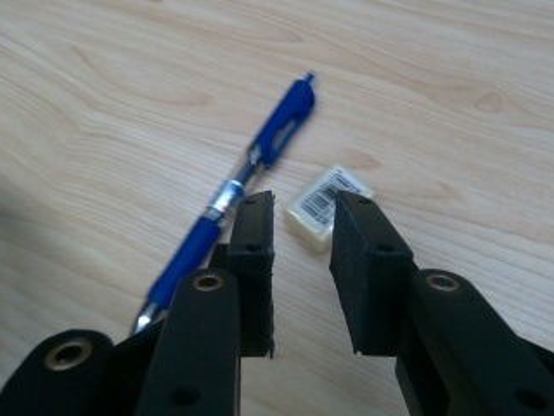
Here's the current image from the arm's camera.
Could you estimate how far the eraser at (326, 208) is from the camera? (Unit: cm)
15.0 cm
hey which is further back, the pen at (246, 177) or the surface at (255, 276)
the pen at (246, 177)
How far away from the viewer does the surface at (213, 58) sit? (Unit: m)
0.211 m
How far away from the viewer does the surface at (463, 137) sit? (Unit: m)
0.180 m
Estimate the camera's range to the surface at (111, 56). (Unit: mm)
216 mm
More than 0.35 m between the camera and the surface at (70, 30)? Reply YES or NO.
NO
